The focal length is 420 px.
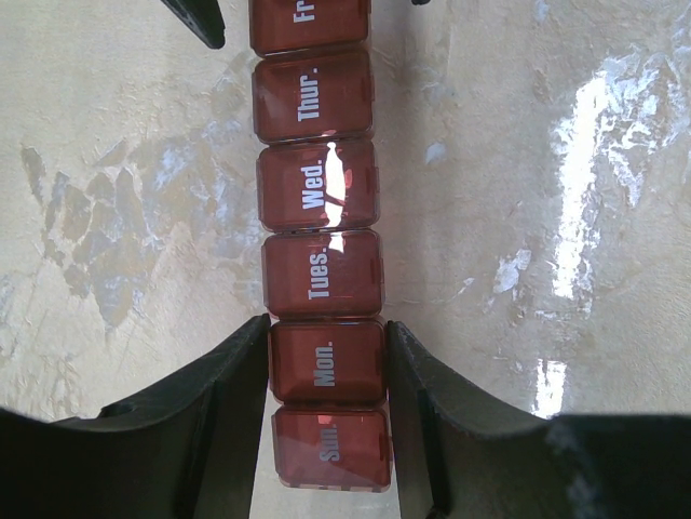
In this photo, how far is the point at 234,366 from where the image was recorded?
9.8 centimetres

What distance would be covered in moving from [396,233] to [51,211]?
0.632 ft

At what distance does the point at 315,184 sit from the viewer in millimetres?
135

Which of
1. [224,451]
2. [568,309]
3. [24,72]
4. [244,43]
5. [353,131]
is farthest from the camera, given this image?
[24,72]

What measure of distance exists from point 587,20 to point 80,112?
0.818 feet

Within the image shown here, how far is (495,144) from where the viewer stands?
175mm

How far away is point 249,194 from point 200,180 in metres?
0.03

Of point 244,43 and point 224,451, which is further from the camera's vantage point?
point 244,43

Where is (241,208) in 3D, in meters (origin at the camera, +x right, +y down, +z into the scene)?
(-0.054, -0.026, 0.203)

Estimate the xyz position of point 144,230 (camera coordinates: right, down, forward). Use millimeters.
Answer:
(-107, -16, 216)

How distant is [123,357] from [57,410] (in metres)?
0.05

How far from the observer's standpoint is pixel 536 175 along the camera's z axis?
0.17 meters

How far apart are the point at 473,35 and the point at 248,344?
0.510 ft

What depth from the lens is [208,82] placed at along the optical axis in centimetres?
20.7

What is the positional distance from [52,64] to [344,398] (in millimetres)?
244

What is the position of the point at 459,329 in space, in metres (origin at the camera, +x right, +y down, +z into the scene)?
(0.045, 0.028, 0.178)

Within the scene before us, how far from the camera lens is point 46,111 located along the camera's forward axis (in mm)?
231

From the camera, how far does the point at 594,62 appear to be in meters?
0.17

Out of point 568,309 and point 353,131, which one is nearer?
point 353,131

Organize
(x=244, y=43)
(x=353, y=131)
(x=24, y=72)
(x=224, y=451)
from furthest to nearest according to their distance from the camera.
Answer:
(x=24, y=72), (x=244, y=43), (x=353, y=131), (x=224, y=451)

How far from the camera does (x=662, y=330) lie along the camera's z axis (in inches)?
6.28

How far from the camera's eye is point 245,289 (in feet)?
0.66
